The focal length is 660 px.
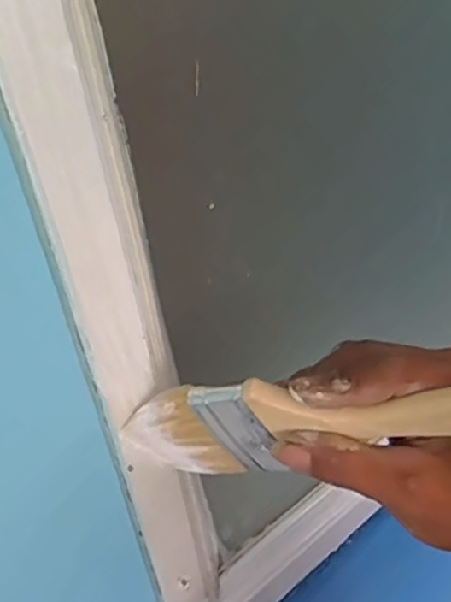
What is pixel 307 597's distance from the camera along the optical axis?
147.7cm

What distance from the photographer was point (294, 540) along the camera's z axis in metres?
0.564

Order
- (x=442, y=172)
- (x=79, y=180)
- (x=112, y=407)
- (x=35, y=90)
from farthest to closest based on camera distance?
(x=442, y=172) > (x=112, y=407) > (x=79, y=180) > (x=35, y=90)

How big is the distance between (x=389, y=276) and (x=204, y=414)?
0.741 m

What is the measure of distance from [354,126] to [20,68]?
2.383 ft

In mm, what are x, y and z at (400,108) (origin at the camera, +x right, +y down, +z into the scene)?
(236, -261, 874)

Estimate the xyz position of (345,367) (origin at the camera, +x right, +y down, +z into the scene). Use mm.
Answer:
(55, 30, 305)

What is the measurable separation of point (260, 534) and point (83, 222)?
1.154ft

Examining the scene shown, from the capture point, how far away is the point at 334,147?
913mm

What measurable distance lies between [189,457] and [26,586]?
0.255 meters

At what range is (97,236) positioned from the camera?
0.963 feet

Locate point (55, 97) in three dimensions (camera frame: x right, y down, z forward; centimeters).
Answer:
(-6.6, -7.9, 25.1)

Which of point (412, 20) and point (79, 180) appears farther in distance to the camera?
point (412, 20)

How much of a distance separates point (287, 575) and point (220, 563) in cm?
8.4

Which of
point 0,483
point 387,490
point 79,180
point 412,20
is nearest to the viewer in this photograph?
point 79,180

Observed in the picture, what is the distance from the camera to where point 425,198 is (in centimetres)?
94.3

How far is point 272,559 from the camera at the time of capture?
56.0 centimetres

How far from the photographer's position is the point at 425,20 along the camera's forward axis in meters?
0.770

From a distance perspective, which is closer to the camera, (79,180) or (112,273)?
(79,180)

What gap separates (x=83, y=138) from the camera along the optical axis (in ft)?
0.879

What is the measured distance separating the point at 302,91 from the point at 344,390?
64.2 cm

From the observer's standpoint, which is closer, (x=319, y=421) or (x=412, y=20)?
(x=319, y=421)

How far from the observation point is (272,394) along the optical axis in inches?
12.17
